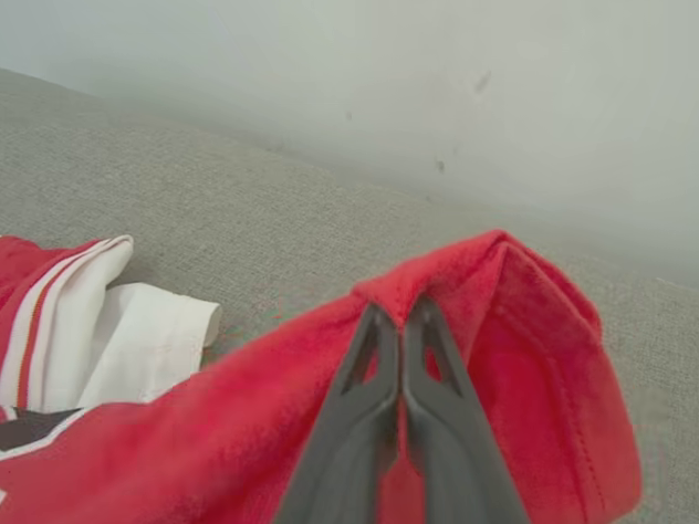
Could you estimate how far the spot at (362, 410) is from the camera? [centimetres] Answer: 7.5 cm.
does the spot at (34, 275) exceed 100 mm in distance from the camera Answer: Yes.
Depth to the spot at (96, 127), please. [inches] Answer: 13.9 in.
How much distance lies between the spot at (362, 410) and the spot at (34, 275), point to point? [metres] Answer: 0.200 m.
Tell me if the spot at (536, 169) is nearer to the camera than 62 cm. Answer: Yes.
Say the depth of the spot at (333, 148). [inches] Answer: 20.6 in.
